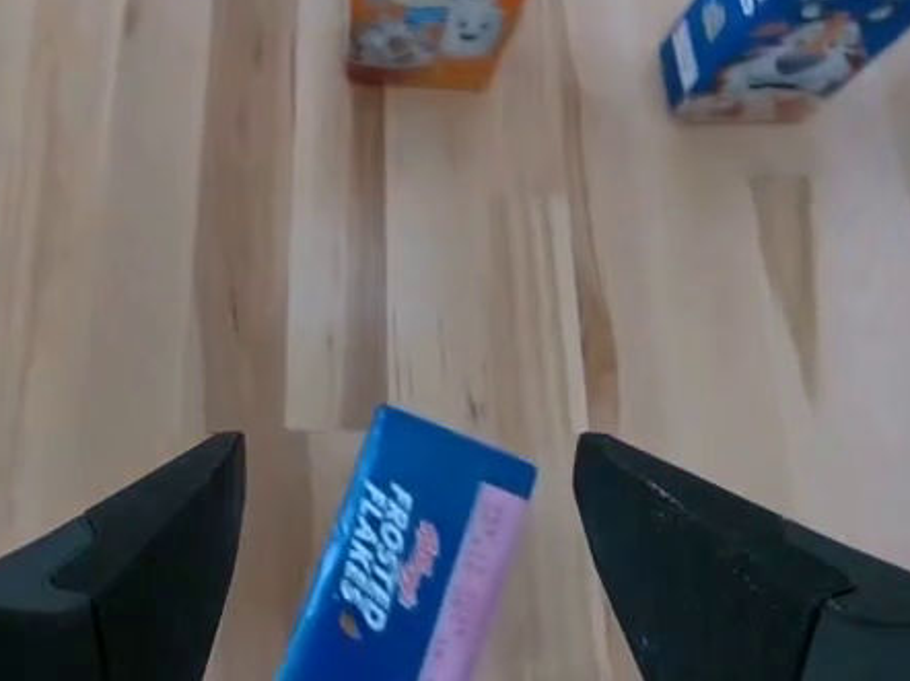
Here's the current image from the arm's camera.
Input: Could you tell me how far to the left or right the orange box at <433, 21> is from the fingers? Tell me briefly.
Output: From here, 0.02 m to the right.
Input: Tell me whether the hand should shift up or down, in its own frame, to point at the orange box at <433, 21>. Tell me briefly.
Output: Go up.
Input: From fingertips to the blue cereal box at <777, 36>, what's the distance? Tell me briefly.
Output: About 0.28 m.
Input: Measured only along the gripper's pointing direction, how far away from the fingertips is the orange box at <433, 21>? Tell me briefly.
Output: Roughly 0.22 m ahead of the tips.
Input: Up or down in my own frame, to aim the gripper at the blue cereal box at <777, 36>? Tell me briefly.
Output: It's up in the gripper's frame.
